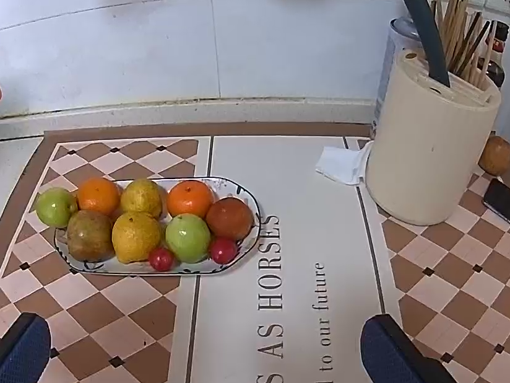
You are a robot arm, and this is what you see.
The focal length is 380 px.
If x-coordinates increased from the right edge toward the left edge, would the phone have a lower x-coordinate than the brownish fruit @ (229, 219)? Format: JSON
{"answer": "yes"}
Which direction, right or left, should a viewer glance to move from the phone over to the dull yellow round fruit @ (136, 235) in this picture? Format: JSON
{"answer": "left"}
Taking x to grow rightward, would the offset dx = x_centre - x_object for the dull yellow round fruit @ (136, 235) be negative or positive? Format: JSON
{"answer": "positive"}
